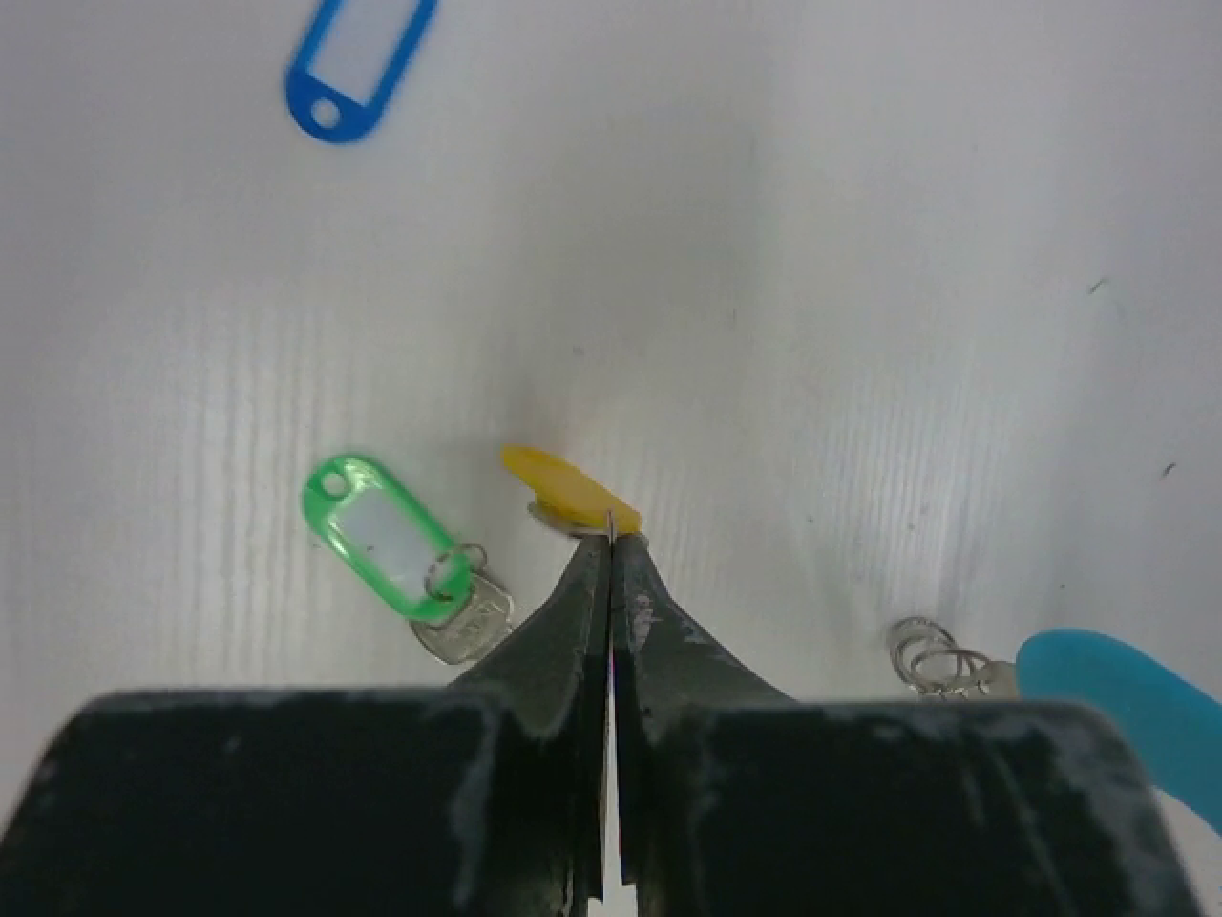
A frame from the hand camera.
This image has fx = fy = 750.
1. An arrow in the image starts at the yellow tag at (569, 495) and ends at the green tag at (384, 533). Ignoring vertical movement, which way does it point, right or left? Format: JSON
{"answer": "left"}
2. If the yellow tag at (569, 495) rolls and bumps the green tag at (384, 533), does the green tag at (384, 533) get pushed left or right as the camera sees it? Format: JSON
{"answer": "left"}
